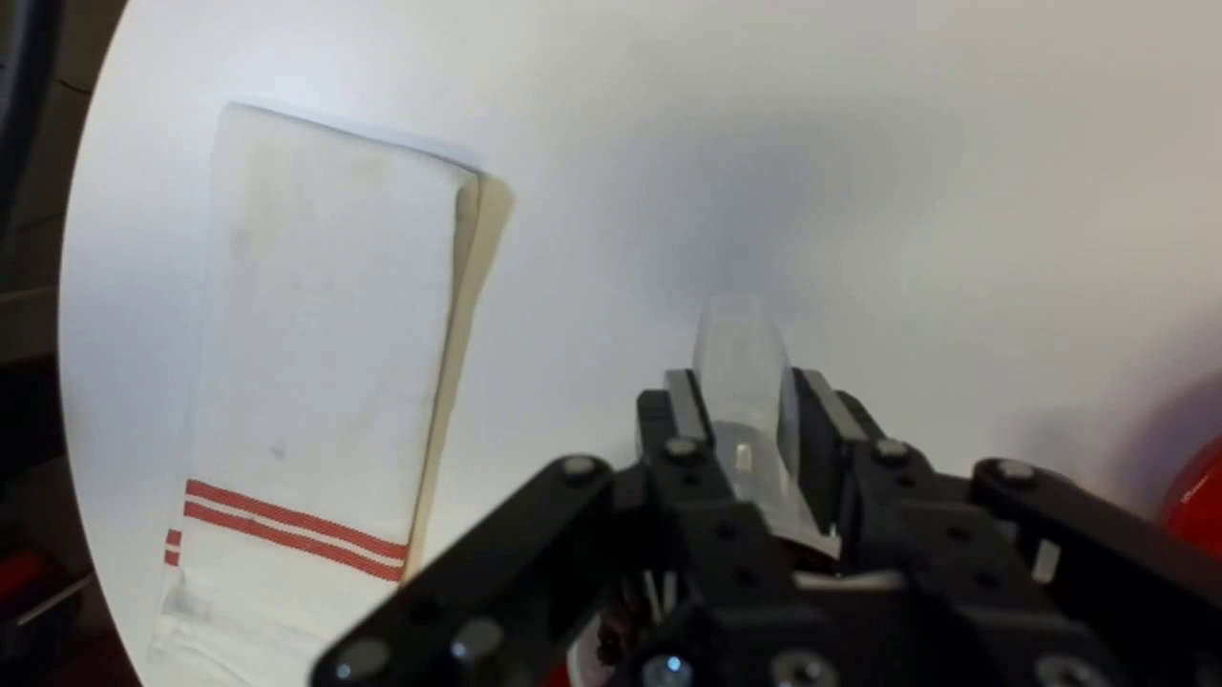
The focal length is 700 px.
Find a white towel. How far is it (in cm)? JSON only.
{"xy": [341, 206], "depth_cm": 37.0}
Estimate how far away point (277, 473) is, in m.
0.410
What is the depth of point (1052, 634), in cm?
7.7
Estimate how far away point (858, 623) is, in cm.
9.0
